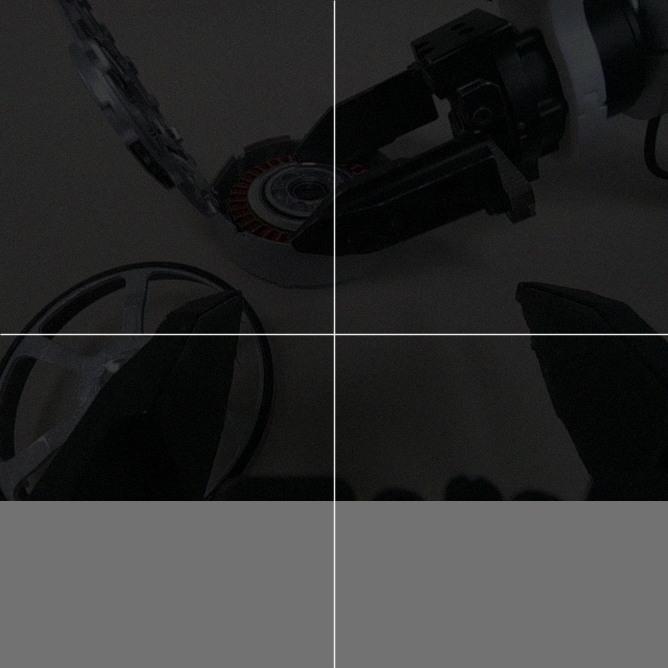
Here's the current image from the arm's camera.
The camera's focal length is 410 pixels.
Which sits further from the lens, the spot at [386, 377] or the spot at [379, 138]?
the spot at [379, 138]
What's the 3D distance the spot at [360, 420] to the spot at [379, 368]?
about 2.1 centimetres
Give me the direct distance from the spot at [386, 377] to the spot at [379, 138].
about 11.0 centimetres
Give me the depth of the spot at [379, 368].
about 15.5 centimetres
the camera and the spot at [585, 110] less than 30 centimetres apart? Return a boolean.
true
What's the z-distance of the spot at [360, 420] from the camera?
about 14.1 centimetres
